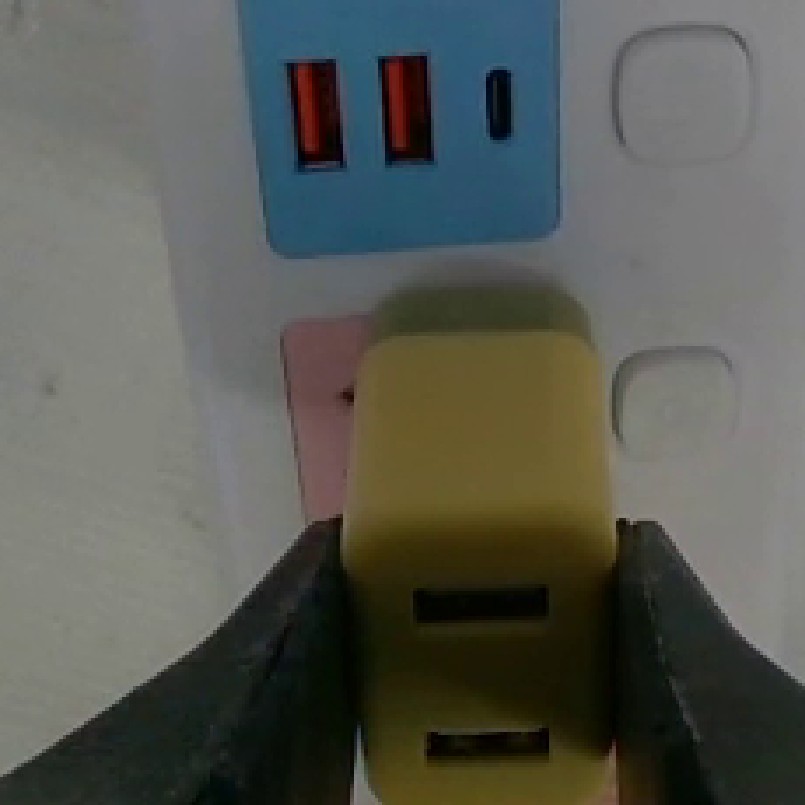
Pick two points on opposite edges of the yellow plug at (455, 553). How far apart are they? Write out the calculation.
True size ≈ 2.6 cm
Edges: (341, 553), (614, 553)
Apparent size = 614 - 341 = 273 px
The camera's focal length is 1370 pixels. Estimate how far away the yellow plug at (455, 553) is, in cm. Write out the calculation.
Depth = focal length * true size / apparent size = 1370 * 2.6 / 273 = 13.0 cm
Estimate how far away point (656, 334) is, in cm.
16.4
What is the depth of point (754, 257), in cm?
16.1
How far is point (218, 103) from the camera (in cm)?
14.2
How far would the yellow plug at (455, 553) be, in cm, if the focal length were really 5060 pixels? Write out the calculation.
Depth = focal length * true size / apparent size = 5060 * 2.6 / 273 = 48.2 cm
